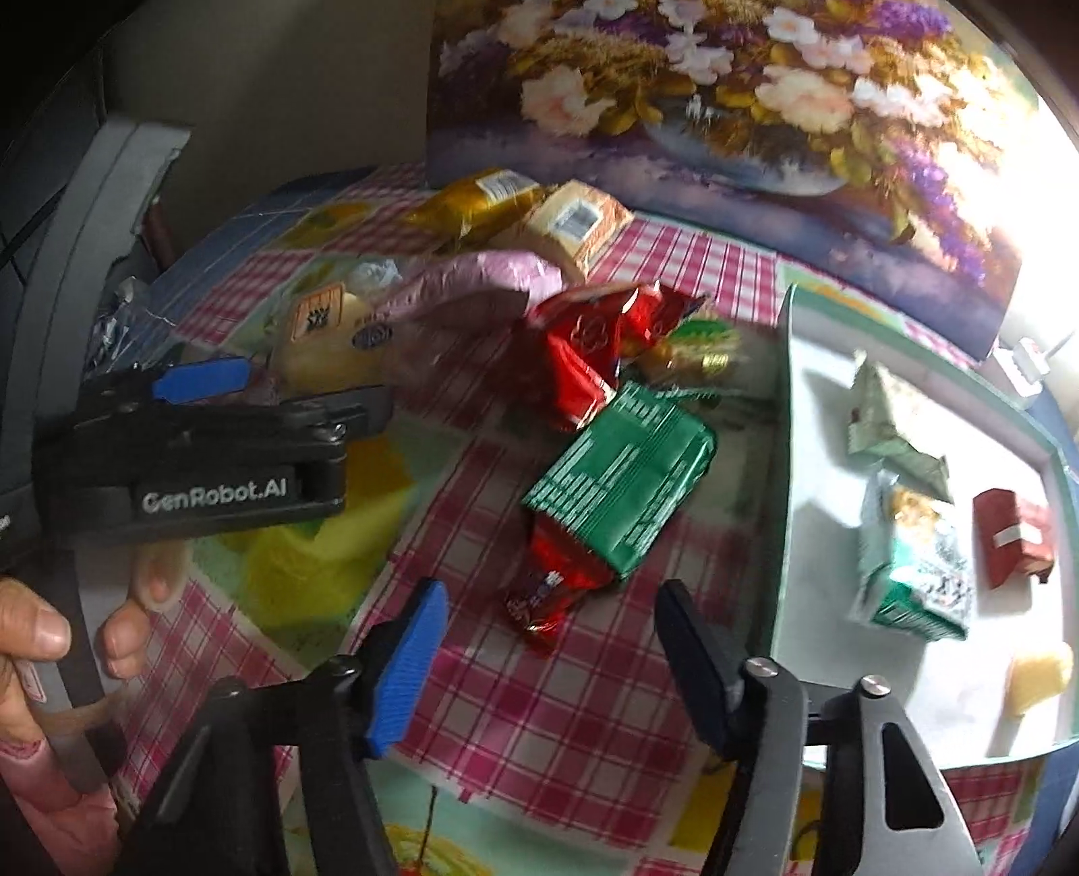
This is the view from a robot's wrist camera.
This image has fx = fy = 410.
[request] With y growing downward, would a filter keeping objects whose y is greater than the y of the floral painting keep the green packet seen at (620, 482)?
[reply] yes
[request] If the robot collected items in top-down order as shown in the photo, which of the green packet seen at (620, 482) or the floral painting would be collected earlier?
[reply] the floral painting
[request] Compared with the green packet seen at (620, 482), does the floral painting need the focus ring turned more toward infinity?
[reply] yes
